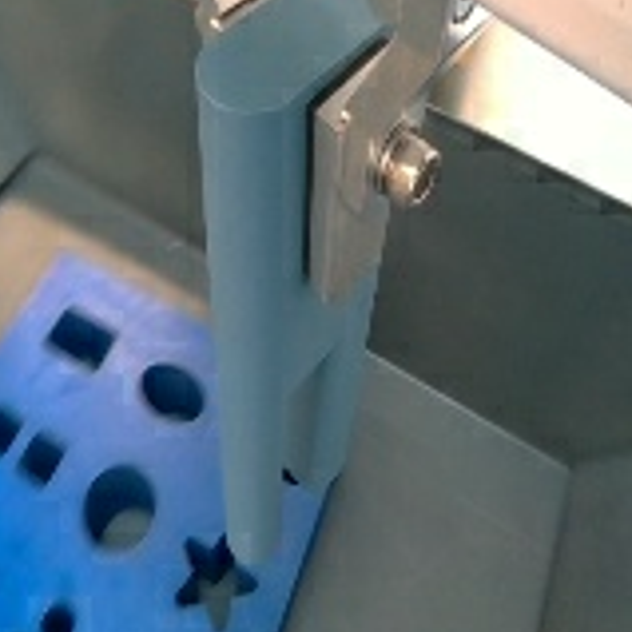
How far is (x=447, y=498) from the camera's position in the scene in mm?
436

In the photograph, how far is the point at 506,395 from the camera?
1.492 ft

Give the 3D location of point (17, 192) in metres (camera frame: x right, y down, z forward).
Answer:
(-0.261, -0.081, 0.527)

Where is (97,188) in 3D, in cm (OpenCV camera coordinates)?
(-19.2, -8.4, 53.5)

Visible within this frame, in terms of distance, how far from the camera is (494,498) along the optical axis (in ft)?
1.445

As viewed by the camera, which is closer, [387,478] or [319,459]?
[319,459]

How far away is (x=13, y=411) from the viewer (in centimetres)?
37.7

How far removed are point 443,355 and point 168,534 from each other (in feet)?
0.728

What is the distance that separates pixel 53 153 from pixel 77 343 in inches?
7.00

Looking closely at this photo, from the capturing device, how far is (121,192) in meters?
0.526

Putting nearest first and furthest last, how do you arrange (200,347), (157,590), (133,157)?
(157,590)
(200,347)
(133,157)

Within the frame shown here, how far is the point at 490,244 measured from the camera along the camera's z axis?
41.2 centimetres

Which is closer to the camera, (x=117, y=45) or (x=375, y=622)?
(x=375, y=622)

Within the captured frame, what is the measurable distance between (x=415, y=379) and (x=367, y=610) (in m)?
0.141

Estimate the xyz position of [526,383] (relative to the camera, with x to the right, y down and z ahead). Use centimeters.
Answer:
(14.7, 3.6, 44.4)

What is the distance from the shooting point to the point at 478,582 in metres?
0.411

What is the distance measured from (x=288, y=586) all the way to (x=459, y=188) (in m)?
0.214

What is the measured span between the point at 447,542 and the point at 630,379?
141mm

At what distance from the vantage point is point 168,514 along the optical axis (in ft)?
1.172

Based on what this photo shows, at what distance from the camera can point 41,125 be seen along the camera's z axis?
0.532m

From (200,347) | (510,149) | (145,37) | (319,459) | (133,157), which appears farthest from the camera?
(133,157)

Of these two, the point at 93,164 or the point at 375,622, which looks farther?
the point at 93,164

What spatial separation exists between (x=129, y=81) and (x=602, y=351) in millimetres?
368
